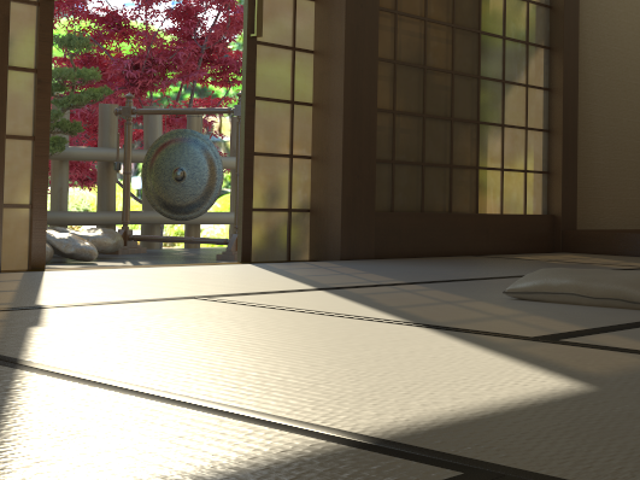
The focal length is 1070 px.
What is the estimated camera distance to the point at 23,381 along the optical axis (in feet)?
4.97

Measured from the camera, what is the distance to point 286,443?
1.20 metres

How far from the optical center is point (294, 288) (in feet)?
10.7

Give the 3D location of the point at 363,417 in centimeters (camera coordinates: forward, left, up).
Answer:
(136, -5, -22)

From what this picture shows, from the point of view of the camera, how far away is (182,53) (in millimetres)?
8424

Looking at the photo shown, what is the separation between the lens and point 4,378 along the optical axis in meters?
1.54

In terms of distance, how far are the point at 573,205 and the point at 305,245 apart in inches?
87.0

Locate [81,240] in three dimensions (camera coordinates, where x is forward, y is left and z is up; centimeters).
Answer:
(584, 132, -1)

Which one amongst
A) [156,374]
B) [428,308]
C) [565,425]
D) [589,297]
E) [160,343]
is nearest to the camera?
[565,425]

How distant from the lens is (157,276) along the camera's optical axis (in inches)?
140

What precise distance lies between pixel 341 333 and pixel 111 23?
735 centimetres

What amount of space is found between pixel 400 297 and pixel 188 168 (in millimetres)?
3864

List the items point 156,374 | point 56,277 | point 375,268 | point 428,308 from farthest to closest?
point 375,268 > point 56,277 > point 428,308 > point 156,374

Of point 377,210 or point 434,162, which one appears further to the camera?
point 434,162

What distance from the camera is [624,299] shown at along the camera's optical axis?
2948 mm

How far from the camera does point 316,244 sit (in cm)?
501

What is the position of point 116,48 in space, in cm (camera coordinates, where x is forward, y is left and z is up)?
(982, 191, 179)

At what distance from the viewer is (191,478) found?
3.40ft

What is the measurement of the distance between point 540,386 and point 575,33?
17.2 ft

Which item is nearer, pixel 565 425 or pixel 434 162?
pixel 565 425

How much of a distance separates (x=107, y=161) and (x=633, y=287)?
4.89 meters

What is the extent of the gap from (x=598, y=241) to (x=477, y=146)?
1.00 m

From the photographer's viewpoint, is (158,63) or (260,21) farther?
(158,63)
